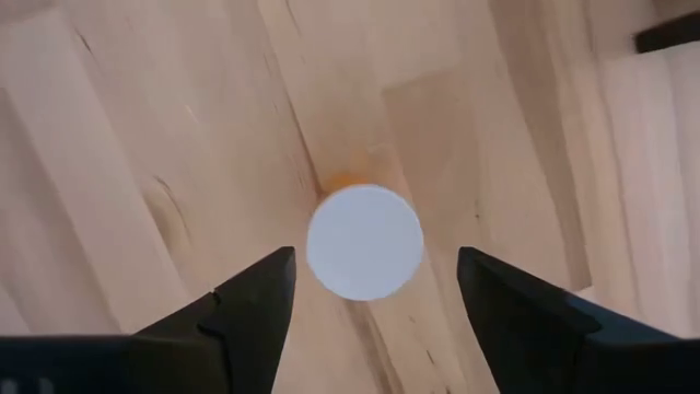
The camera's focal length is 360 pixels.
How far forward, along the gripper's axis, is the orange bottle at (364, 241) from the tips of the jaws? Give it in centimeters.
Something like 2.8 cm.

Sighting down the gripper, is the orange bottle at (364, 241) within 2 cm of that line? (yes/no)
Yes.

